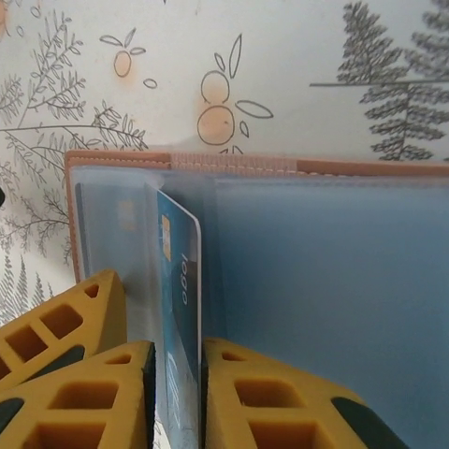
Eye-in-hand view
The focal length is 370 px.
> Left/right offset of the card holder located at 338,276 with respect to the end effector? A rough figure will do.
4 centimeters right
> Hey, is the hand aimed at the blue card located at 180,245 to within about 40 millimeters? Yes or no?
Yes
